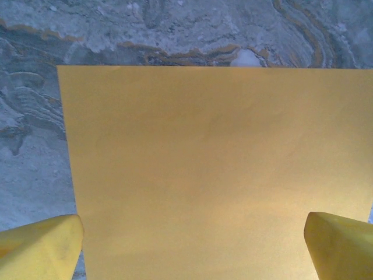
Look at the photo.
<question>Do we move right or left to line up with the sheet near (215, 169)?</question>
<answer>right</answer>
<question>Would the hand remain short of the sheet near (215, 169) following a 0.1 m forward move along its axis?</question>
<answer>nope</answer>
